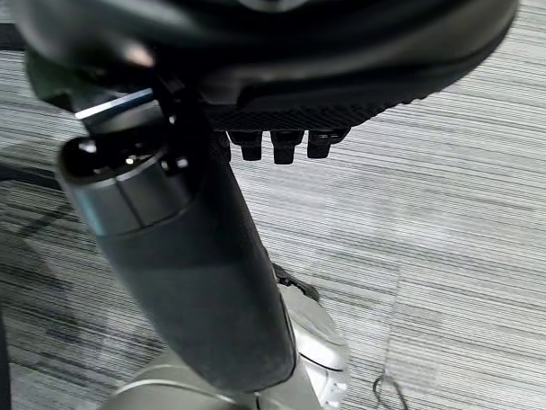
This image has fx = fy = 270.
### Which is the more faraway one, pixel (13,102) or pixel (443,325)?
Pixel (13,102) is further.

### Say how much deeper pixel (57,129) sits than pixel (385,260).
by 12 centimeters

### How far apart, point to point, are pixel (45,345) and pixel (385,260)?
It's about 82 centimeters.

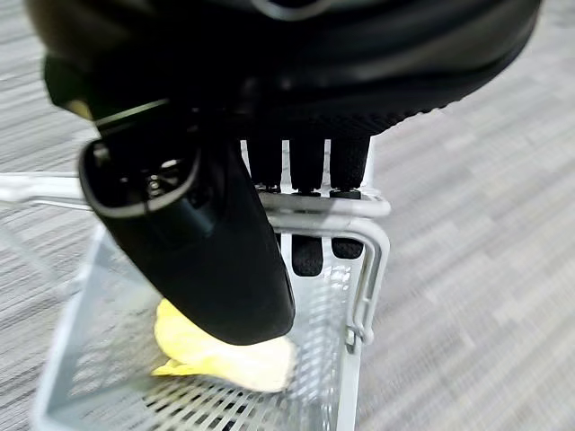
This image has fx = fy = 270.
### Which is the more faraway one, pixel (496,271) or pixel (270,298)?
Pixel (496,271) is further.

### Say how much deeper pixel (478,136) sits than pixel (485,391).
by 35 centimeters

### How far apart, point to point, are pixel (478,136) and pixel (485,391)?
It's about 77 centimeters.

